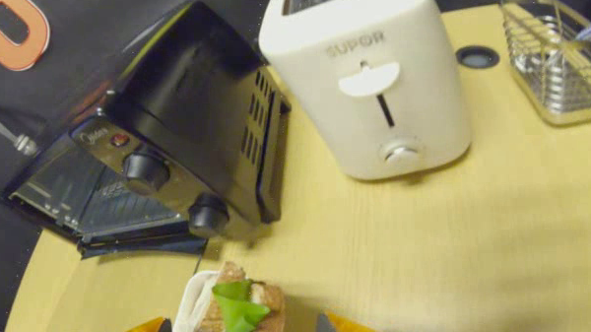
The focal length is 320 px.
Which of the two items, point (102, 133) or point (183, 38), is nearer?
point (102, 133)

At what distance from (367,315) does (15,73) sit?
3.107 ft

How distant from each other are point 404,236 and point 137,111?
22.3 centimetres

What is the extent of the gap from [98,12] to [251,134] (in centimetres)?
54.2

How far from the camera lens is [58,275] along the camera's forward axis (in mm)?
461

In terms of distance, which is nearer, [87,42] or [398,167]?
[398,167]

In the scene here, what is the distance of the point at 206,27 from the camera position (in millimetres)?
292

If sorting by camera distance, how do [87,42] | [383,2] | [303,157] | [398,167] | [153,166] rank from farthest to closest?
[87,42] > [303,157] > [398,167] > [153,166] > [383,2]

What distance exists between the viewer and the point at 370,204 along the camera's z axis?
0.270 m

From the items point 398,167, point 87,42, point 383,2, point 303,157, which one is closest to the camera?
point 383,2

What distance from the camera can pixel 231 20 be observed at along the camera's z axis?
1.813 feet

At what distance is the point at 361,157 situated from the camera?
0.246m

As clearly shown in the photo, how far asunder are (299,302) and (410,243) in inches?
3.99

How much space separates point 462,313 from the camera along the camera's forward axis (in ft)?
0.575

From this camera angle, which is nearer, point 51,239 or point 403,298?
point 403,298

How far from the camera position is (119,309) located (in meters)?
0.303

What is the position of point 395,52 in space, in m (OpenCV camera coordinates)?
(0.063, -0.078, 0.176)

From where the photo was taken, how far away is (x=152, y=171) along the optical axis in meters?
0.193

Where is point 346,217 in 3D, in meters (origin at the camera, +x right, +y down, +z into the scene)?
(0.045, 0.049, 0.269)

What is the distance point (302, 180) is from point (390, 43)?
0.607 feet

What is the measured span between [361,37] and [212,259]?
260 mm

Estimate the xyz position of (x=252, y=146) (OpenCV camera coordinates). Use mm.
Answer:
(-40, -21, 297)

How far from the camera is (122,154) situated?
7.48 inches
